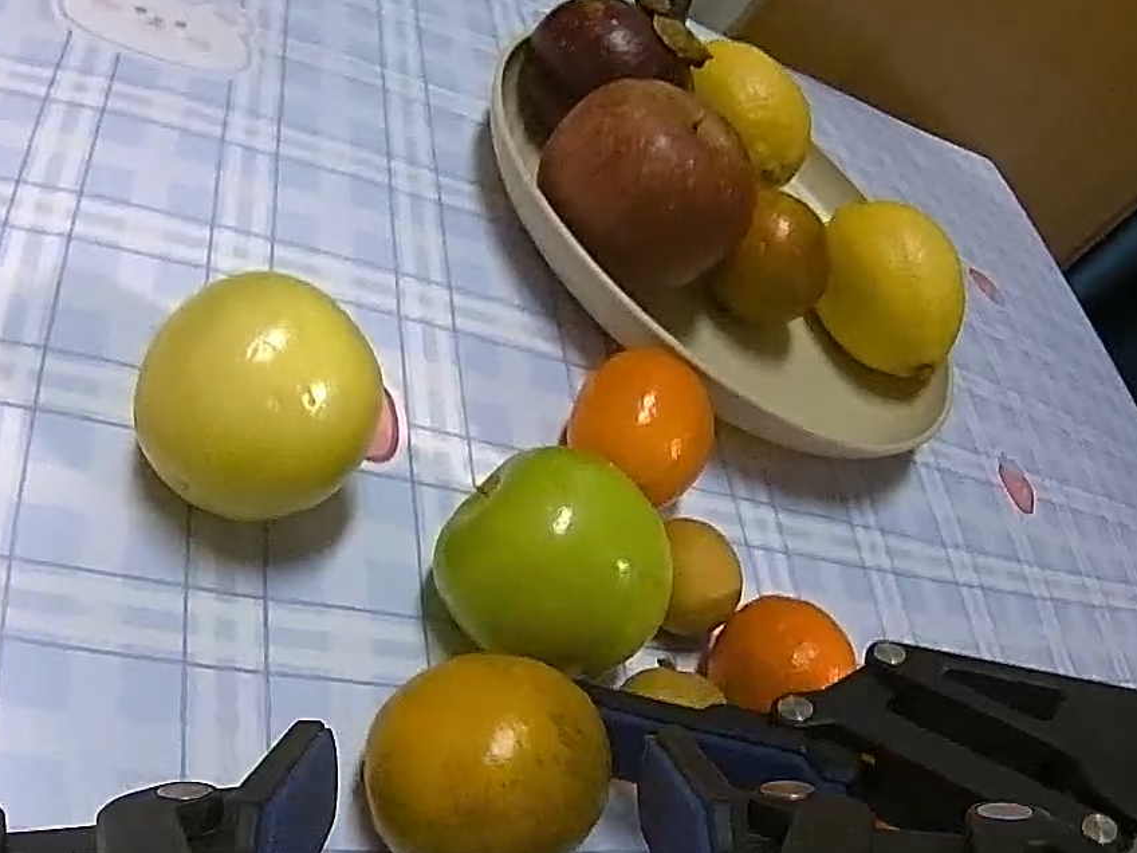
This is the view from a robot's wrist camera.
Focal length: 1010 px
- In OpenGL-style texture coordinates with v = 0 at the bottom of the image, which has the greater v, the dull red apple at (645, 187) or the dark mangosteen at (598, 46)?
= the dark mangosteen
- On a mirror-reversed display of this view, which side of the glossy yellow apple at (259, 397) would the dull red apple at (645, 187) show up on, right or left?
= left
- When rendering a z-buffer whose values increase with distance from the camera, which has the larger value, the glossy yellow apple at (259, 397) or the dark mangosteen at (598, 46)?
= the dark mangosteen
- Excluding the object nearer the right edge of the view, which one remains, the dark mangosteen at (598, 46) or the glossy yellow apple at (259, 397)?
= the glossy yellow apple
